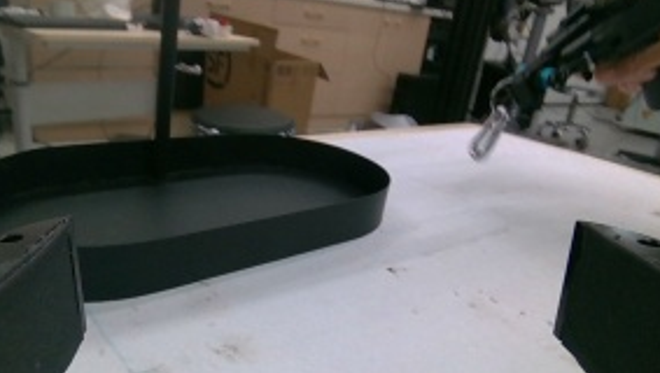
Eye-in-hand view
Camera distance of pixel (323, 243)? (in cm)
32.3 centimeters
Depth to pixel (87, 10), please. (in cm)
163.8 centimeters
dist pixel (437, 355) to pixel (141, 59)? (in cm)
206.7 centimeters
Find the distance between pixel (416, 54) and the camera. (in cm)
366.0 centimeters
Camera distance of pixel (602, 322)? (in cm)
9.1 centimeters
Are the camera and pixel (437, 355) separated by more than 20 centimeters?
Yes
